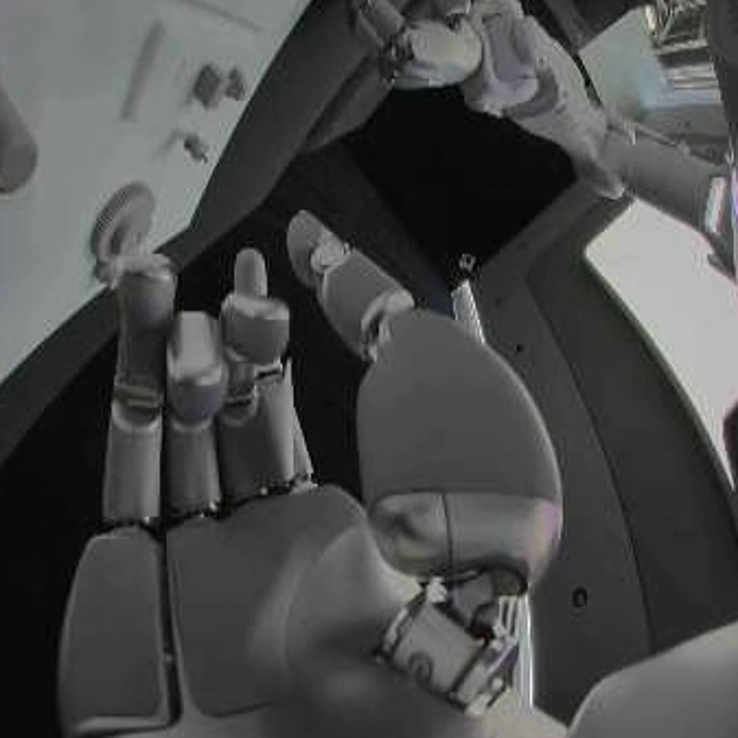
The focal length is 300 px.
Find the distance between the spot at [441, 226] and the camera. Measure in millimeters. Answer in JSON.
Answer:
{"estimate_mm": 3056}
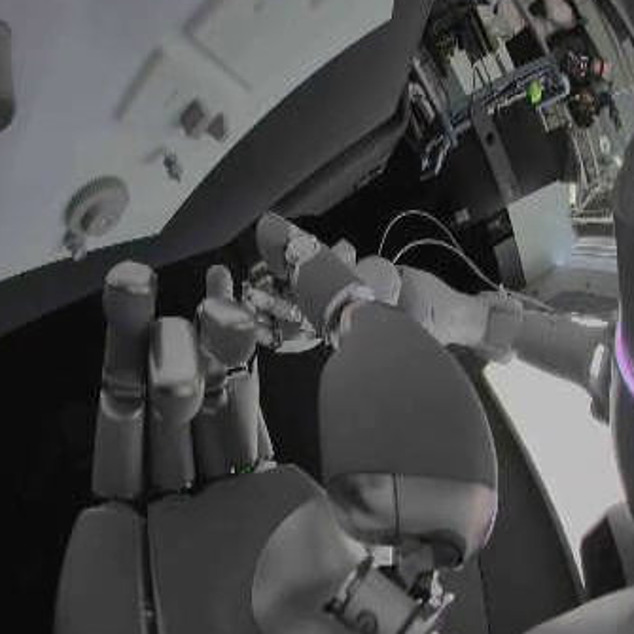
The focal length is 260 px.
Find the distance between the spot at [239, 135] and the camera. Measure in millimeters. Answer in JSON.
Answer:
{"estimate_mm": 261}
